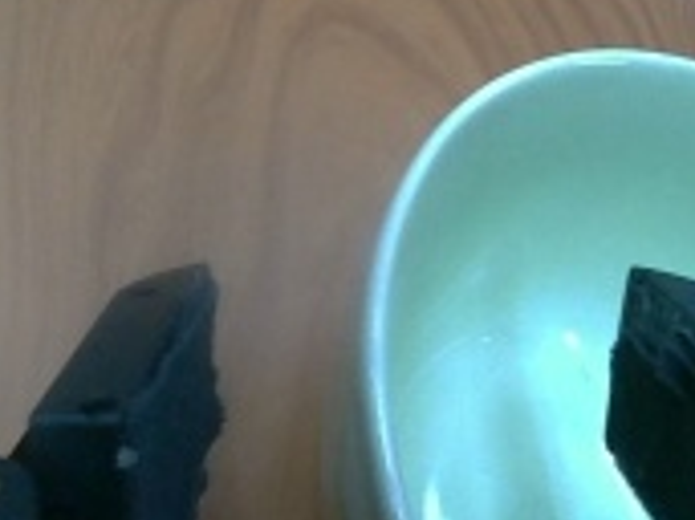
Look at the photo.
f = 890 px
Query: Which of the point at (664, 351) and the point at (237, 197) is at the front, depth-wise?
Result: point at (664, 351)
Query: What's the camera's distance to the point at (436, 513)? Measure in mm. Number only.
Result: 156
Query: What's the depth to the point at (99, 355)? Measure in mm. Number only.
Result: 81
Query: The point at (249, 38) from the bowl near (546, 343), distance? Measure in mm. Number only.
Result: 94
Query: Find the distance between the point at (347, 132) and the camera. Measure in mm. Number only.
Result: 197
